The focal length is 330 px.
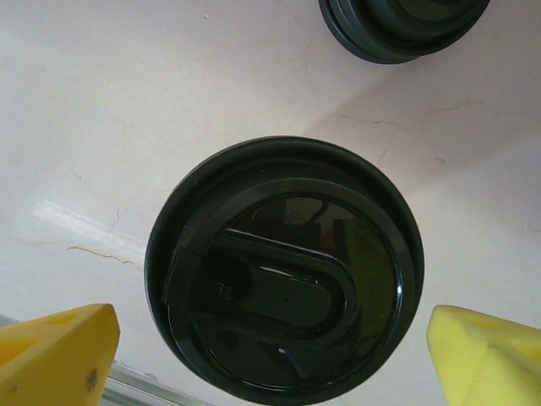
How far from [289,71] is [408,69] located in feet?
0.243

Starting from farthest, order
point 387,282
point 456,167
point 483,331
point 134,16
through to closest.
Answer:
1. point 456,167
2. point 134,16
3. point 387,282
4. point 483,331

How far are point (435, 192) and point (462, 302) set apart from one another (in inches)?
3.27

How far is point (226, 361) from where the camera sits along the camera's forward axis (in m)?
0.095

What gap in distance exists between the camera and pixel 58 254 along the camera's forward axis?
0.692 feet

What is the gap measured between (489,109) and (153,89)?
21.1 centimetres

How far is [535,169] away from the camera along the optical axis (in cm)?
21.9

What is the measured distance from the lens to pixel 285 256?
8.9 centimetres

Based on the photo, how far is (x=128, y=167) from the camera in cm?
20.4

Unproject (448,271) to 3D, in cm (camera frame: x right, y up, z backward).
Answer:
(12.4, -4.8, -22.8)

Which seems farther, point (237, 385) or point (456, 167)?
point (456, 167)

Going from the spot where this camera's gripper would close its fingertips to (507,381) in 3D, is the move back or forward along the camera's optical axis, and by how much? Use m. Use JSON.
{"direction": "back", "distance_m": 0.029}

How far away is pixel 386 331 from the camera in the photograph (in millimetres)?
100

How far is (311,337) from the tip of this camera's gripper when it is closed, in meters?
0.012

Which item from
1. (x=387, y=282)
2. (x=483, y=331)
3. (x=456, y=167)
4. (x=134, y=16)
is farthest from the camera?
(x=456, y=167)

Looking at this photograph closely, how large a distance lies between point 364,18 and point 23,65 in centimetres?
19.3

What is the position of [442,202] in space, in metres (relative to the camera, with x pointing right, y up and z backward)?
(0.115, 0.000, -0.219)

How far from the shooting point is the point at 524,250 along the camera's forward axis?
228mm

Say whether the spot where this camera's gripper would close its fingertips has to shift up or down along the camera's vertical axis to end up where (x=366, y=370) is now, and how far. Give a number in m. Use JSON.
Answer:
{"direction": "down", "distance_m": 0.018}

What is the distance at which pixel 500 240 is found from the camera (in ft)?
0.742

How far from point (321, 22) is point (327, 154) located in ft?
0.449

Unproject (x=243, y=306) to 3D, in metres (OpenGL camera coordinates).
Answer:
(-0.007, -0.028, -0.091)

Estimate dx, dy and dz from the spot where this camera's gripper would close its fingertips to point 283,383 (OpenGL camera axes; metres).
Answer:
(0.003, -0.021, -0.007)

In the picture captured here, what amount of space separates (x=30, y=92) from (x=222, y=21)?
120mm

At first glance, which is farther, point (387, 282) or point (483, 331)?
point (387, 282)

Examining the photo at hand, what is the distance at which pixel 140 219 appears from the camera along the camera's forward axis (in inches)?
8.27
